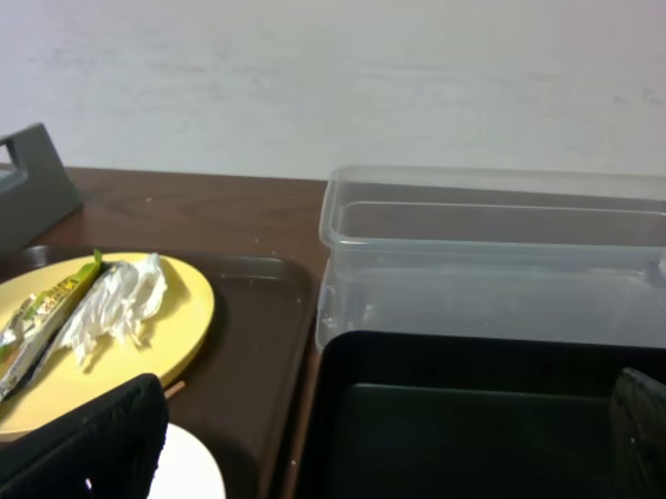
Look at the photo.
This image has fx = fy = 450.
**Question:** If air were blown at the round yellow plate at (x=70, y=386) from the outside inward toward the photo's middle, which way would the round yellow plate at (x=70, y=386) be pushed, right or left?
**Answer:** Right

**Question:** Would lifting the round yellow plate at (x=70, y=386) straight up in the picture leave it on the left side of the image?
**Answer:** Yes

